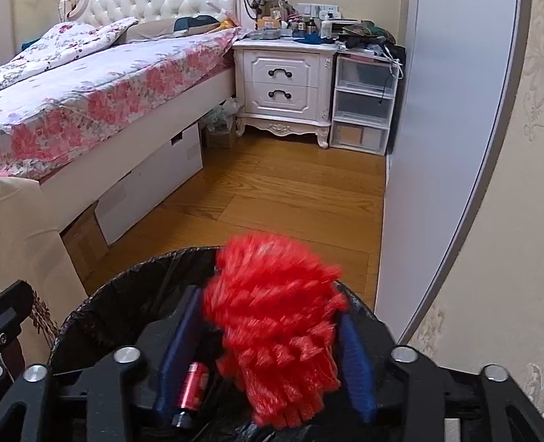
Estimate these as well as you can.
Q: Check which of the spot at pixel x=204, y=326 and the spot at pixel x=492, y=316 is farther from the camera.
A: The spot at pixel x=492, y=316.
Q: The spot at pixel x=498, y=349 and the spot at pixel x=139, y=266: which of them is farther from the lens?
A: The spot at pixel x=139, y=266.
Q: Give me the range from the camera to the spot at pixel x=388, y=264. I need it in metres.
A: About 0.868 metres.
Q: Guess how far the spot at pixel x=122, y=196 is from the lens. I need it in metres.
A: About 1.091 metres.
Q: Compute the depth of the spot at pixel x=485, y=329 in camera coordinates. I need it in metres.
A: About 0.202 metres.
